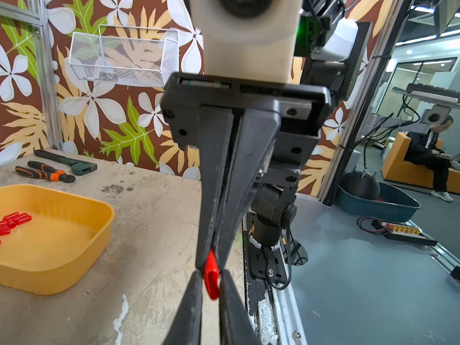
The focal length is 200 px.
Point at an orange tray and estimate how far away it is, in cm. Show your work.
Position in the image: (49, 251)
Opposite edges: (3, 285), (29, 184)
Size in pixels = sqrt((29 - 3)**2 + (285 - 184)**2) = 104 px
True size ~ 19.1 cm
Depth = focal length * true size / size in pixels = 200 * 19.1 / 104 = 36.7 cm
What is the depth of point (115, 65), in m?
0.672
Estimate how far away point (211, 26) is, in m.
0.084
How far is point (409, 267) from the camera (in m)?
0.494
